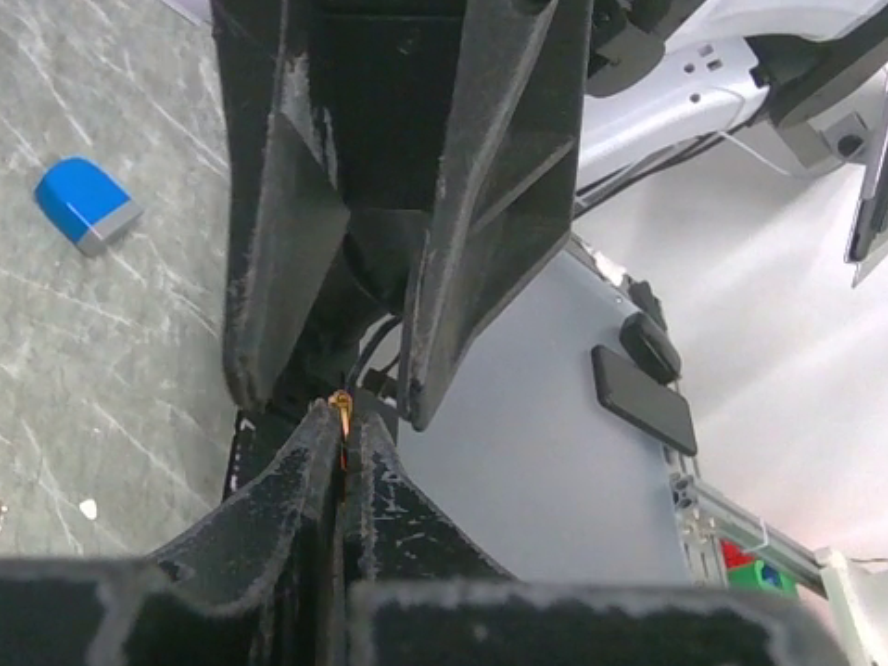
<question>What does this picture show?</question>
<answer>A close view of black robot gripper fingers holding a tiny orange-gold item, with a streaked grey surface, a blue and grey object, and white robot arm parts around them.</answer>
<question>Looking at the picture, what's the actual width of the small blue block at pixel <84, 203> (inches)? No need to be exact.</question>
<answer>2 inches</answer>
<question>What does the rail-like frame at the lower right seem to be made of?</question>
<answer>It seems to be made of metal.</answer>
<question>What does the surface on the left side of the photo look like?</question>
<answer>Grey with pale, marble-like streaks</answer>
